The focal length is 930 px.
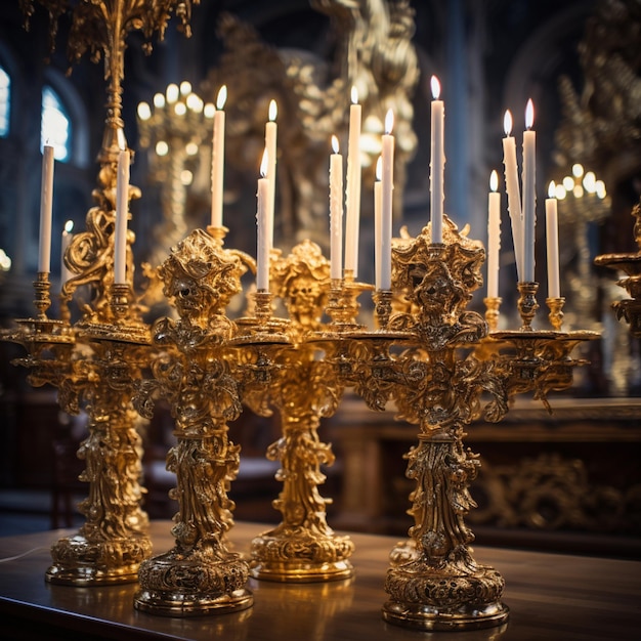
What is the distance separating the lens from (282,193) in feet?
26.2

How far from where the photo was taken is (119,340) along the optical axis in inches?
77.5

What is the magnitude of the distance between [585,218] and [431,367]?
4532 mm

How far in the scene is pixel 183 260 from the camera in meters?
1.89

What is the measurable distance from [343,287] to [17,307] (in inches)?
303

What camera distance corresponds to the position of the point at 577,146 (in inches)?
246

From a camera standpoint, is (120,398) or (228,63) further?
(228,63)

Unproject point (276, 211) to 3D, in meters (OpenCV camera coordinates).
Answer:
(-0.39, -0.97, 8.20)

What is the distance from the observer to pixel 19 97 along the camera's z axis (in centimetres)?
927

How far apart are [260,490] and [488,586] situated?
545 centimetres

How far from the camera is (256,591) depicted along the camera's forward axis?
6.37 ft

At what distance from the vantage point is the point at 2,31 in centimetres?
898

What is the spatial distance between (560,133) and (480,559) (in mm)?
4746

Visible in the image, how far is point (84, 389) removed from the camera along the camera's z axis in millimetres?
2242

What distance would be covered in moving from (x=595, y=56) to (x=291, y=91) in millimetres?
2534

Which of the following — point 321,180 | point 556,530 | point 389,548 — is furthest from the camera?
point 321,180

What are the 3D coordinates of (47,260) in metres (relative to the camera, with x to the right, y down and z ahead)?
(-0.62, -0.14, 2.09)

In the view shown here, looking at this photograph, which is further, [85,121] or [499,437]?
[85,121]

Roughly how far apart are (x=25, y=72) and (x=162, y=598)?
8442mm

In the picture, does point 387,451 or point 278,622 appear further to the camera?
point 387,451

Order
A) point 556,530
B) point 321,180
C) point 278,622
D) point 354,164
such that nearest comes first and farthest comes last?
point 278,622 < point 354,164 < point 556,530 < point 321,180

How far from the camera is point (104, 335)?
76.9 inches

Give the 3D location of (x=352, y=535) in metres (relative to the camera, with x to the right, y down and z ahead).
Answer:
(0.09, 0.63, 2.72)
